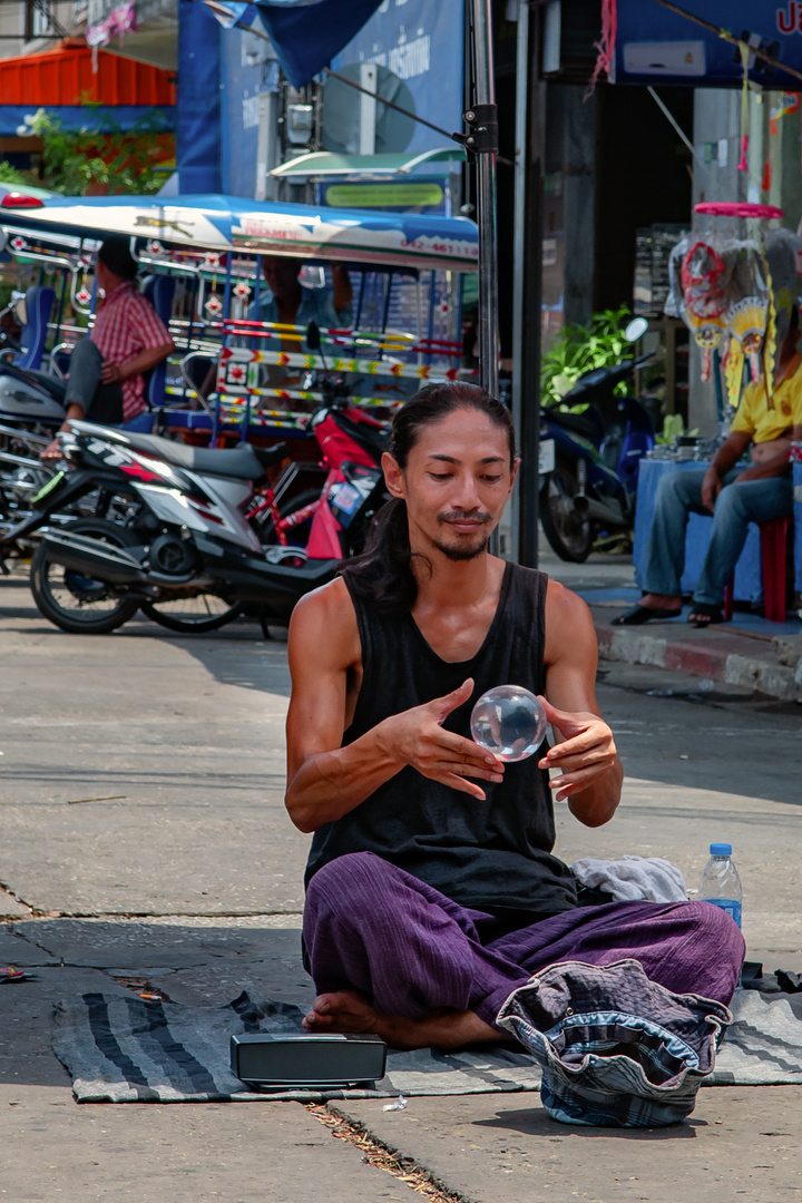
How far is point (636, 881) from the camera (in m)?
6.17
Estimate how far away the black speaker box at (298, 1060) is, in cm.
516.7
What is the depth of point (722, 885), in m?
6.81
